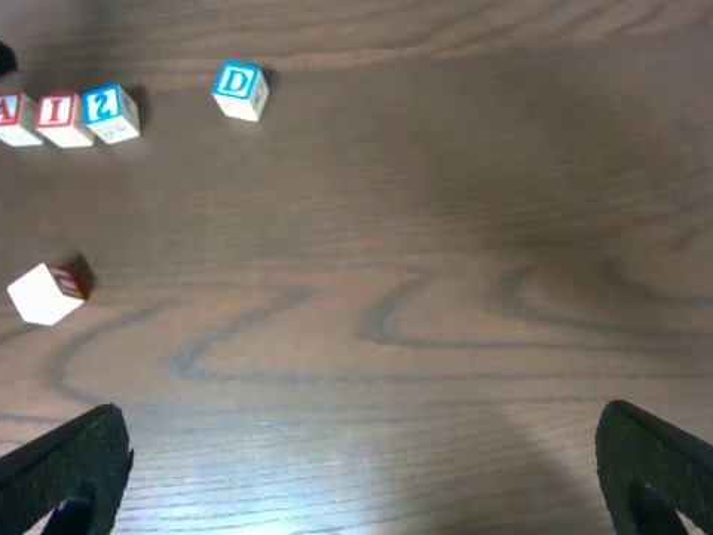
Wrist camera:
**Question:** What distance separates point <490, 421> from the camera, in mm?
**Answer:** 322

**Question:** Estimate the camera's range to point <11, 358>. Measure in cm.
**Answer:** 35.6

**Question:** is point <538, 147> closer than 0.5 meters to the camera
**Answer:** Yes

